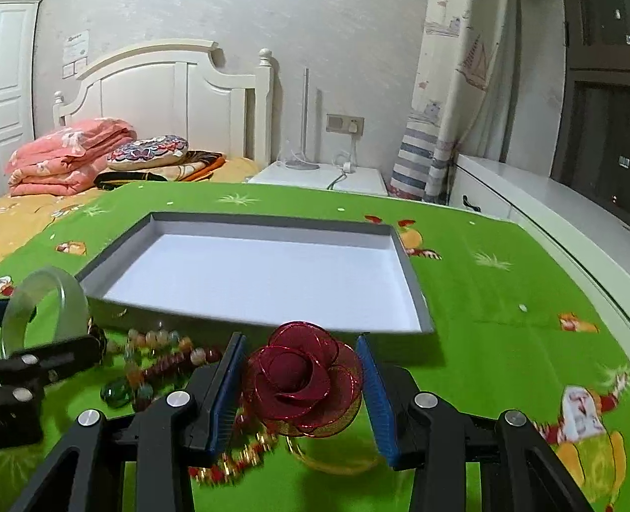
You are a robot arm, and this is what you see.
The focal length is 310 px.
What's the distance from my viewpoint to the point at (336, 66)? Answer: ~122.3 centimeters.
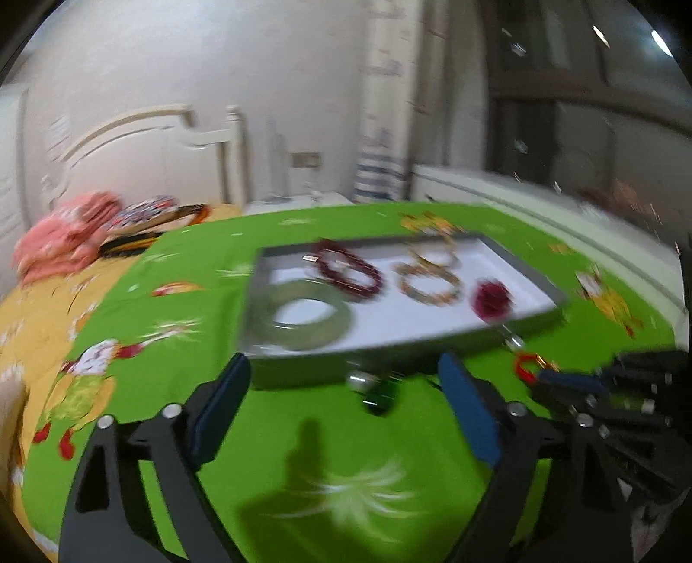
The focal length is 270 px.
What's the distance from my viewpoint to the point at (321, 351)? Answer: ~15.7 centimeters.
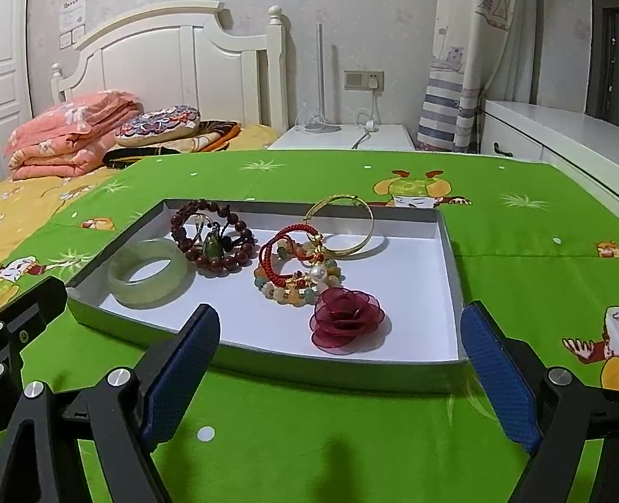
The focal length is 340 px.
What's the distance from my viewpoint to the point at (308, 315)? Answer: ~23.3 centimeters.
